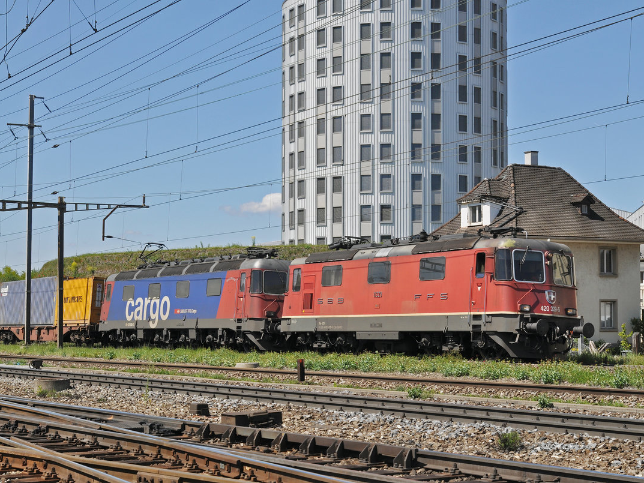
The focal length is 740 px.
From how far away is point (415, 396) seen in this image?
13947 millimetres

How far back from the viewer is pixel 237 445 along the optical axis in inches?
360

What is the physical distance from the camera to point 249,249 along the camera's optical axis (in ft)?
94.0

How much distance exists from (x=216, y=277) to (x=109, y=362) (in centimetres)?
578

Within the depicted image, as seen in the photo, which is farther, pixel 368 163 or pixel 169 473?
pixel 368 163

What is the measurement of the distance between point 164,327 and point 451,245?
15005 mm

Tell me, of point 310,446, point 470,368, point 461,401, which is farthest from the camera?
point 470,368

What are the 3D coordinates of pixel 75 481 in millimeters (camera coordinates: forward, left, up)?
(7439, 2487, -2421)

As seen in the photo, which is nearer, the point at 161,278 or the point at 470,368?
the point at 470,368

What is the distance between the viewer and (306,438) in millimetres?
8688

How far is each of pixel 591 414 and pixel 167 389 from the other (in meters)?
8.75

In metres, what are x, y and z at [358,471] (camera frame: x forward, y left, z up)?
(7.10, -0.35, -2.22)

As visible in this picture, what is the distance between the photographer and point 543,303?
65.4 feet

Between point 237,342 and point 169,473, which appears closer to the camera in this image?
point 169,473

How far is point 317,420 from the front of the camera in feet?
39.0

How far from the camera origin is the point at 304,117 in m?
66.0

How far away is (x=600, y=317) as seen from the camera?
115 feet

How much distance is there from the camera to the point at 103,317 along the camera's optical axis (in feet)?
118

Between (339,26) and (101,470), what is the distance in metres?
60.8

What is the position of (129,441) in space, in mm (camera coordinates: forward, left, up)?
(8970, 2335, -2438)

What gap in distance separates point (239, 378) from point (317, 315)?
7207 millimetres

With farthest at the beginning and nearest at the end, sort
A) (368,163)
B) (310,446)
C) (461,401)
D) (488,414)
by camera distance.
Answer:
(368,163) > (461,401) > (488,414) > (310,446)

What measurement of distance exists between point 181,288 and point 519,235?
48.6 ft
